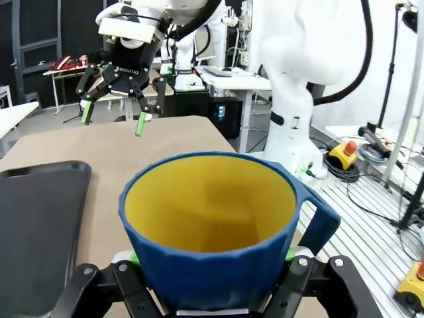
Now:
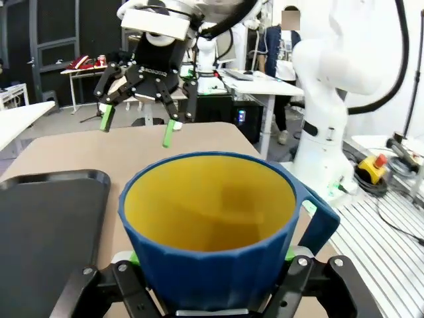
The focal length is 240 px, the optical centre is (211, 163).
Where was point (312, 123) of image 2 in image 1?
[278, 113]
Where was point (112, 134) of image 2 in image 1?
[94, 129]
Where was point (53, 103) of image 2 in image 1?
[36, 103]
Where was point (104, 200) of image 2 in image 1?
[85, 186]
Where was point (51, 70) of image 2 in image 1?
[33, 72]
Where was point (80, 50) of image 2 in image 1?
[62, 51]
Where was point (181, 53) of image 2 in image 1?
[151, 53]
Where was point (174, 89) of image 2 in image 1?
[145, 85]
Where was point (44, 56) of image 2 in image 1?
[27, 58]
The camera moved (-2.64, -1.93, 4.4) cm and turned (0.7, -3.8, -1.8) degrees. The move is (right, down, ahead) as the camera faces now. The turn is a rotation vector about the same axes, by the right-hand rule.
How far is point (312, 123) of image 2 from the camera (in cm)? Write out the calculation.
Match in image 1: (278, 113)
Lens distortion: too large to triangulate
Depth ≈ 54.6 cm
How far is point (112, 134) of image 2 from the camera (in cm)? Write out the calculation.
Match in image 1: (94, 129)
Lens distortion: too large to triangulate
Depth ≈ 59.2 cm
